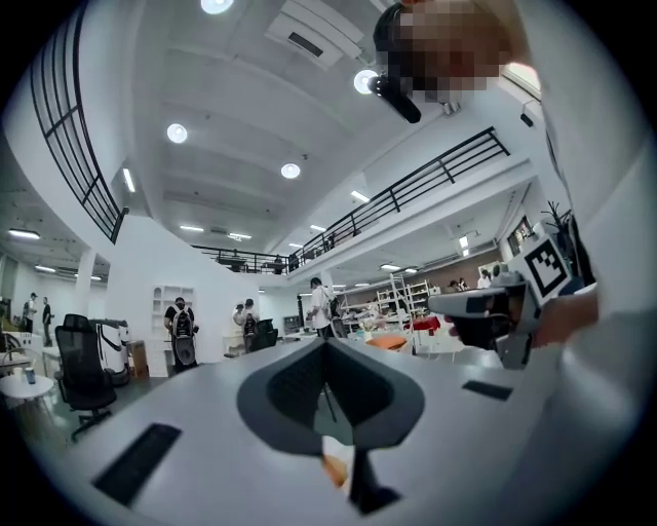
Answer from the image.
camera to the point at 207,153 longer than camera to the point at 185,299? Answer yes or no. Yes.
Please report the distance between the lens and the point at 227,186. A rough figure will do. 5.3 meters.
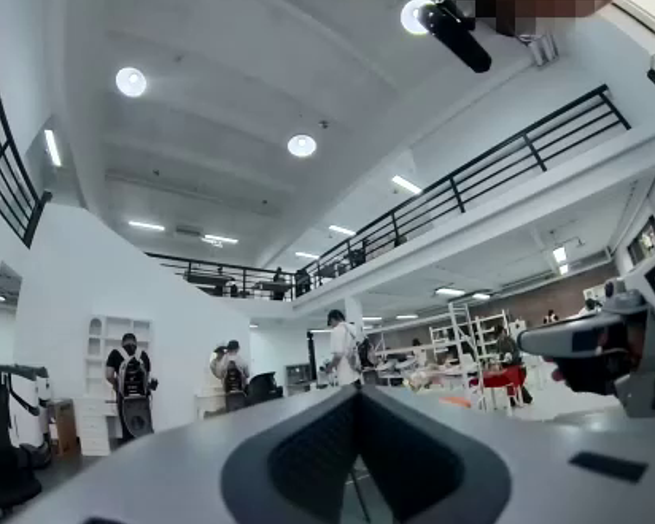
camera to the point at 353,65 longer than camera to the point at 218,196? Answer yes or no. No.
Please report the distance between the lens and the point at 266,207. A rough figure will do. 8.1 meters.
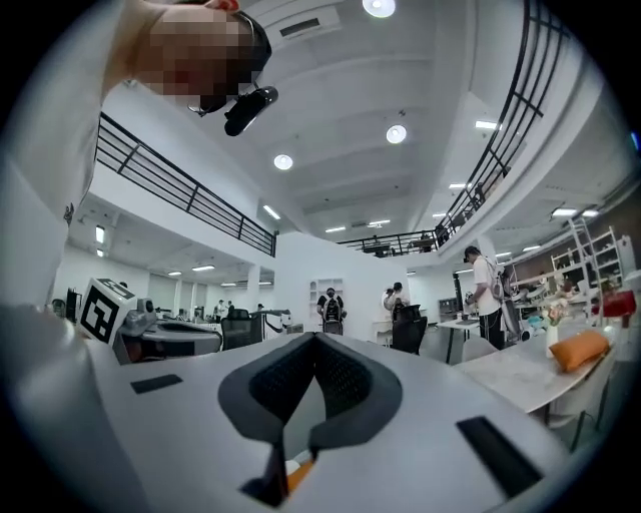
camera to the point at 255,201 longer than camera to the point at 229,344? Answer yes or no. Yes.
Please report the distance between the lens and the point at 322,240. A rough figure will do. 4.7 meters.
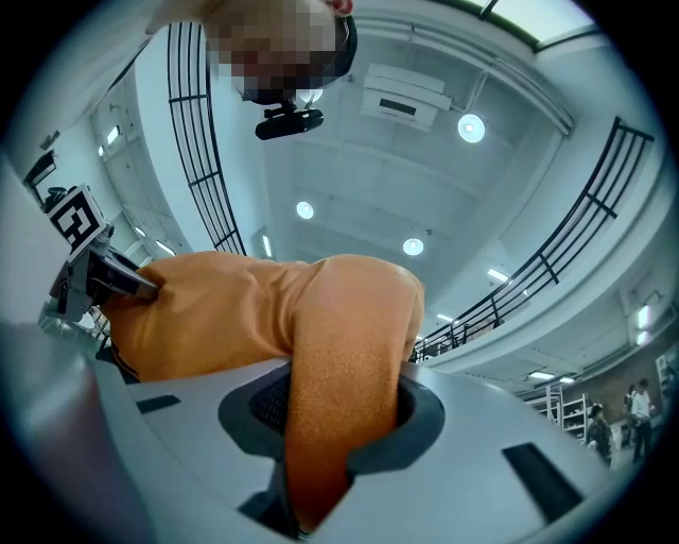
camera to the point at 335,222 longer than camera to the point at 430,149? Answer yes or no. Yes.
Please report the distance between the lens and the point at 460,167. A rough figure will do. 3.0 meters.
